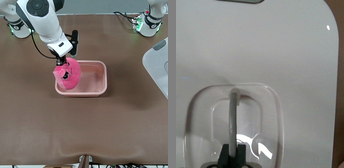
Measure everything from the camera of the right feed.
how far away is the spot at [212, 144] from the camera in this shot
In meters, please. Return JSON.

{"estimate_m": 0.167}

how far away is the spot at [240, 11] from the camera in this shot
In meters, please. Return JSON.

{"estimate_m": 0.161}

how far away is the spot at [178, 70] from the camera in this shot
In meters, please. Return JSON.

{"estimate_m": 0.153}

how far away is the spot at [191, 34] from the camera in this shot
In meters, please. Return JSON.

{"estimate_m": 0.153}

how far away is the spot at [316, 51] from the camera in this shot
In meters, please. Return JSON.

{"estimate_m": 0.185}

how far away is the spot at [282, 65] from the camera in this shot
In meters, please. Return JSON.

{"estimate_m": 0.177}

